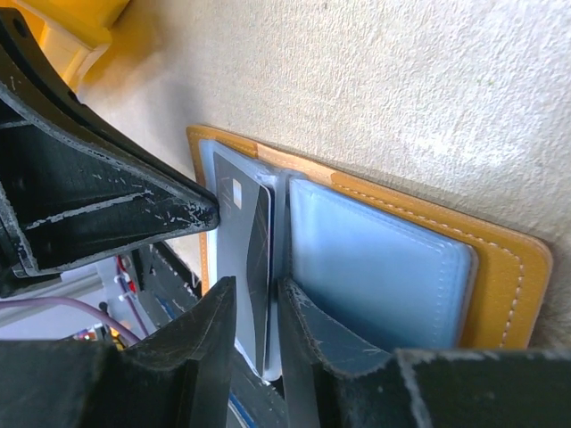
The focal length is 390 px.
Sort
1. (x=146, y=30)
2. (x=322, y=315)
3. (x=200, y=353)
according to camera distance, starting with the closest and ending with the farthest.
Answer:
(x=200, y=353) → (x=322, y=315) → (x=146, y=30)

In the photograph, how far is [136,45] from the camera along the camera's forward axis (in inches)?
8.69

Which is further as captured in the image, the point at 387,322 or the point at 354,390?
the point at 387,322

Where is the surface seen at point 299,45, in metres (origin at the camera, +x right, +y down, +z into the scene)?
(0.004, -0.050, 0.116)

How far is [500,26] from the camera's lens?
74 mm

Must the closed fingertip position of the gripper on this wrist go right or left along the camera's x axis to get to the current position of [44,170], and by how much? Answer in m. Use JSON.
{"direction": "left", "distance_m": 0.085}

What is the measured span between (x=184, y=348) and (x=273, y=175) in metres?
0.074

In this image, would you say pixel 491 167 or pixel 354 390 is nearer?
pixel 354 390

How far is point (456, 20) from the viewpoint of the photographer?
7.9 cm

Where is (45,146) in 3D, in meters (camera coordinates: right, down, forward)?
(-0.094, -0.026, 0.145)

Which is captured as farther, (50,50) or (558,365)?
(50,50)

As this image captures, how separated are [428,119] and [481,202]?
22mm

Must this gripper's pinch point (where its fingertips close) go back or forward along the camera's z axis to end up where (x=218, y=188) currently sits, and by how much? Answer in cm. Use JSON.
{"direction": "forward", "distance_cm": 2.6}

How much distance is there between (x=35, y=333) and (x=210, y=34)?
0.787 meters

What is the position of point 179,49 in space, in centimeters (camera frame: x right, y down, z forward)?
(-5.0, -7.7, 17.9)

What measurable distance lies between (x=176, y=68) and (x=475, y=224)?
15.8cm

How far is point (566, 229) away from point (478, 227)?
1.5 centimetres

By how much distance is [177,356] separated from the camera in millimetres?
70

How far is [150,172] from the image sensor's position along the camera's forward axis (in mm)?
158

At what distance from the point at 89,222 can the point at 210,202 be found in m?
0.053

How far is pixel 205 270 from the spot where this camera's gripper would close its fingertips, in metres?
0.086

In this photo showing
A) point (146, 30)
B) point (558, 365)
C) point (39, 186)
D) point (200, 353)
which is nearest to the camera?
point (558, 365)

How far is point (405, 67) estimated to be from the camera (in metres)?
0.091

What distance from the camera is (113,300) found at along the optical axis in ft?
2.197

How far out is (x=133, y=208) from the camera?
165 millimetres

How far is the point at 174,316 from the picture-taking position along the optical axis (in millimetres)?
341

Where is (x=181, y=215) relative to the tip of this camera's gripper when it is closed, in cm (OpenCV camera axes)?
(-3.5, -2.8, 2.4)
